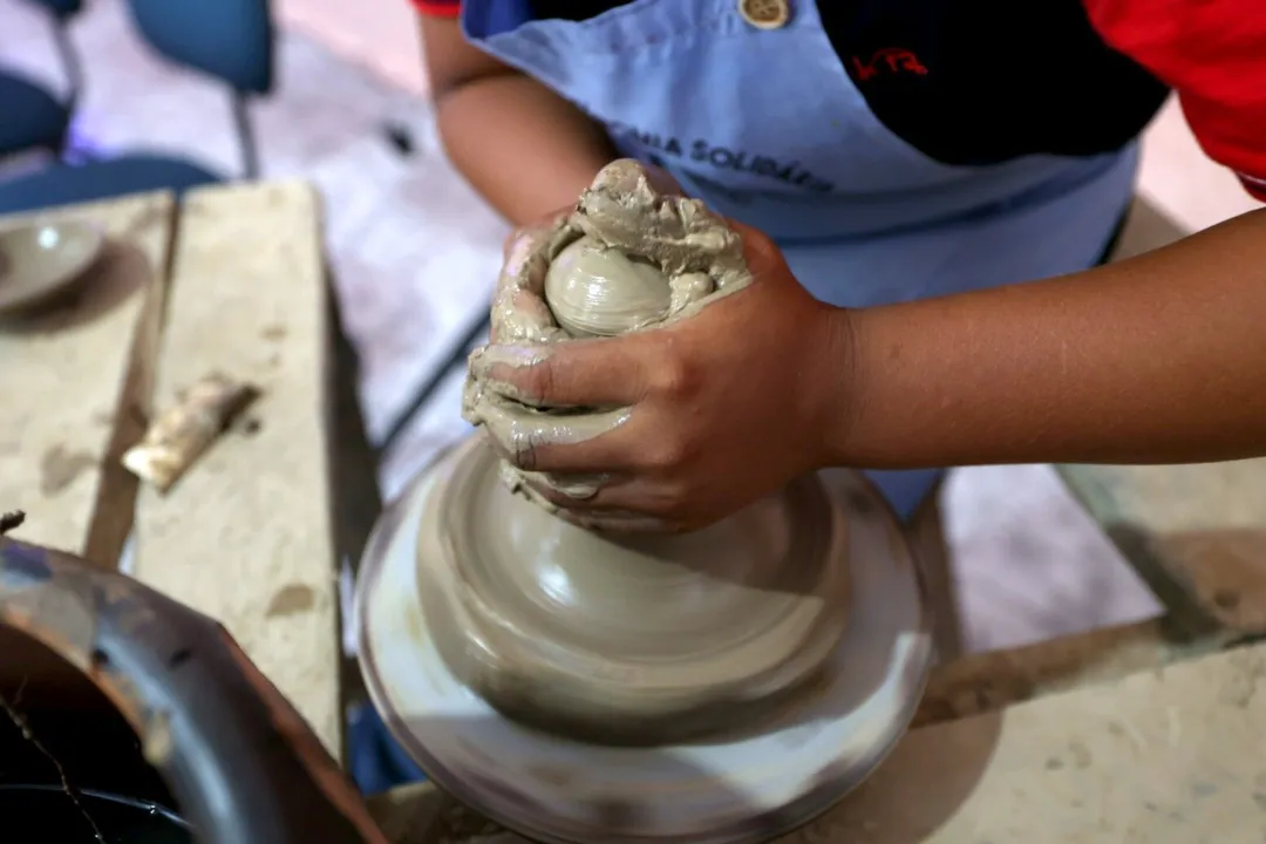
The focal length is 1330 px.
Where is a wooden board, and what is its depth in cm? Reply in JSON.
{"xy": [267, 457], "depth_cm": 66.9}
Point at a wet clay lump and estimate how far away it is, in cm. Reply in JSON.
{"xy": [600, 587], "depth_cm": 53.1}
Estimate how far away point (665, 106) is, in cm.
60.4
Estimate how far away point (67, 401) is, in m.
0.699
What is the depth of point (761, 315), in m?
0.477
